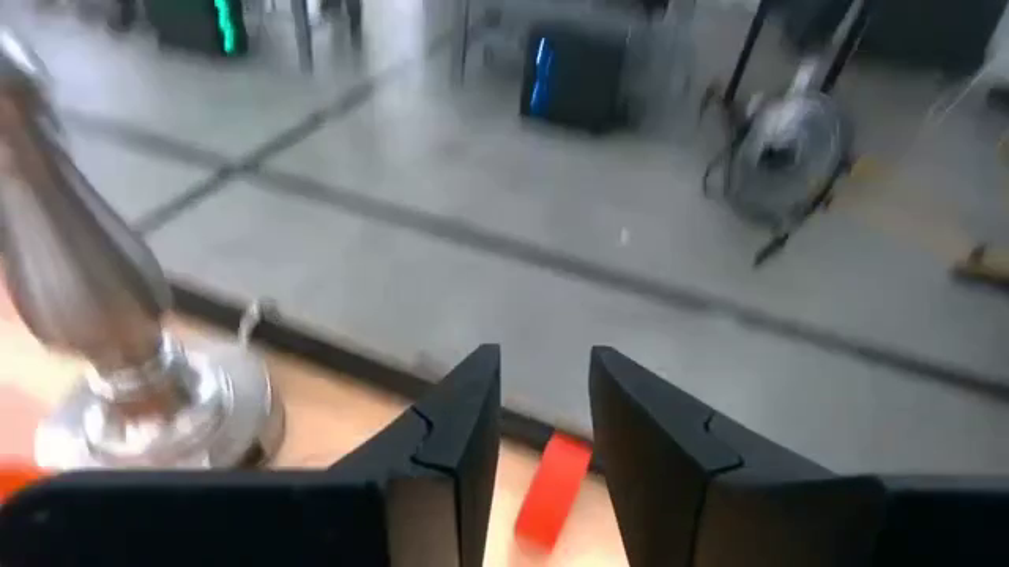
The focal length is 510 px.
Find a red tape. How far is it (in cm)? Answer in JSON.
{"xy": [551, 487], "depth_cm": 28.7}
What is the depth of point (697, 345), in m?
1.601
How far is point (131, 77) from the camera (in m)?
2.728
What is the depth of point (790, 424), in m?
1.398
